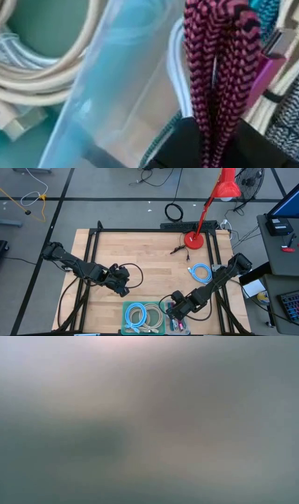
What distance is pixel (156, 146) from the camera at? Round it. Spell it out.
twenty-three centimetres

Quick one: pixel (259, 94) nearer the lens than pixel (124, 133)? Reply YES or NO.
YES

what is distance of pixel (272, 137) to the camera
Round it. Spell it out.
eighteen centimetres

